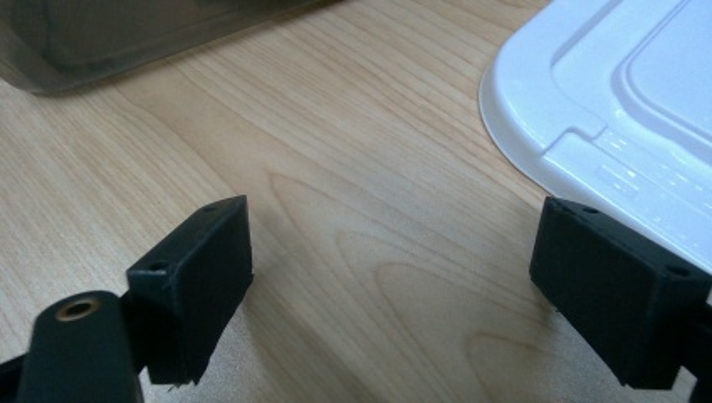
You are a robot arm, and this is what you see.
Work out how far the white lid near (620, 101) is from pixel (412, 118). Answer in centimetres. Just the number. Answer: 6.8
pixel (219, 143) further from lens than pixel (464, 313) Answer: yes
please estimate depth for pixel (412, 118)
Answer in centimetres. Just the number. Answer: 12.9
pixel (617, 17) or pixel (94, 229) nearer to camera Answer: pixel (94, 229)
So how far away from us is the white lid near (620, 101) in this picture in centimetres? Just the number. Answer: 11.9
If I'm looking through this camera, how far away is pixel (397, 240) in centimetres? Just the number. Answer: 10.7
